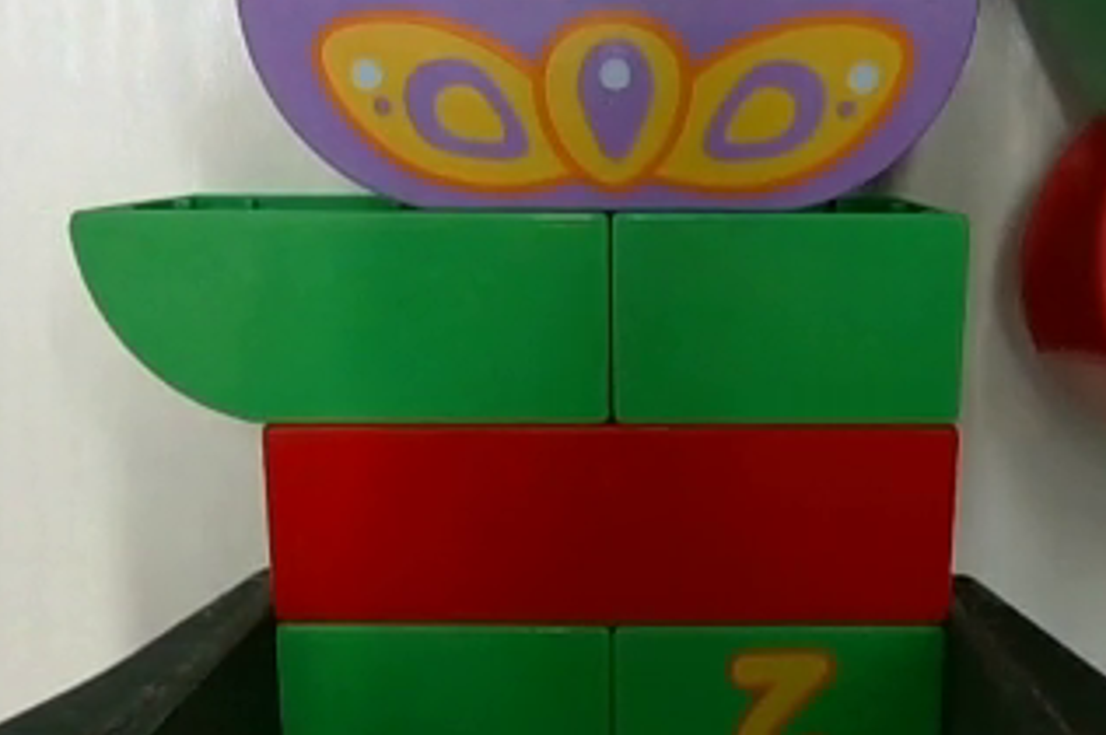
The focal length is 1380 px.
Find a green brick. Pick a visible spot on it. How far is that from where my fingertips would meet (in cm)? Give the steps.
Where the fingertips would meet: pixel (619, 609), depth ≈ 14.9 cm
Green brick: pixel (796, 316), depth ≈ 11.9 cm
Forward = object depth − fingertip depth = 11.9 − 14.9 = -3.0 cm
Right of the fingertips ≈ 1.7 cm
Down from the fingertips ≈ -2.9 cm
Straight-line distance = √(forward² + right² + down²) = √((-3.0)² + 1.7² + (-2.9)²) = 4.5 cm
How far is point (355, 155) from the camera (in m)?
0.115
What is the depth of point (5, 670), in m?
0.160
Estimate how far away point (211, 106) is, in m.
0.147
